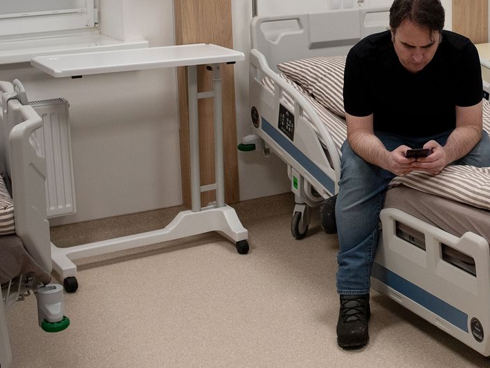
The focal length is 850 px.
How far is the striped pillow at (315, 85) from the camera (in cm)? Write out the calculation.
Opposite edges: (278, 67), (344, 67)
Actual size ≈ 27.2 cm
Size in the image = 344 - 278 = 66 px
Distance = focal length * actual size / size in the image = 850 * 27.2 / 66 = 350.3 cm
